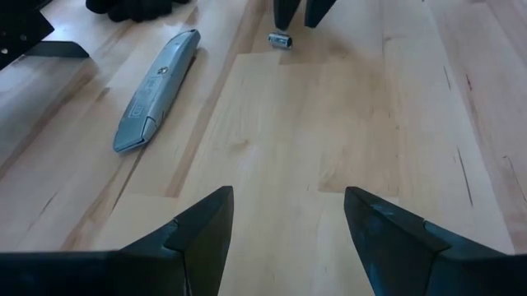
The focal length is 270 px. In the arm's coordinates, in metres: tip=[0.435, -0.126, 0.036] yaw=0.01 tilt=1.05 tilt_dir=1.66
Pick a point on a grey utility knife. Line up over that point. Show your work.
Grey utility knife: pixel (154, 95)
Spot straight below the gripper: (296, 237)
Offset right in the picture ≈ -0.104 m
Offset up in the picture ≈ 0.117 m
Picture right, in the arm's axes = (cos(yaw), sin(yaw)) = (cos(0.01), sin(0.01)) = (1.000, 0.010)
Picture up, in the arm's axes = (-sin(yaw), cos(yaw)) = (-0.010, 1.000)
Move = offset right × picture right + offset up × picture up = -0.104 × (1.000, 0.010) + 0.117 × (-0.010, 1.000) = (-0.105, 0.116) m
Goal = tip + move = (0.435, -0.126) + (-0.105, 0.116) = (0.330, -0.010) m
Distance to move = √((-0.105)² + 0.116²) = 0.156 m
Lined up before moving (within 0.02 m)? 0.156 ≥ 0.02, so no
